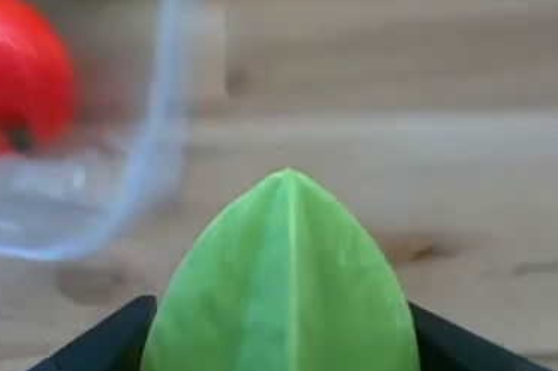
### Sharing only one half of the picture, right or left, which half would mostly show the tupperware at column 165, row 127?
Left

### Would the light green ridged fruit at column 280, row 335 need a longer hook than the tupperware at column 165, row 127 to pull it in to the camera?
No

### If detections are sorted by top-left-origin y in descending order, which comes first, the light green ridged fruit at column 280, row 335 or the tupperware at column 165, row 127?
The light green ridged fruit

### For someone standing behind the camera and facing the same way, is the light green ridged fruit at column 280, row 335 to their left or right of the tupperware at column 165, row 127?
Right

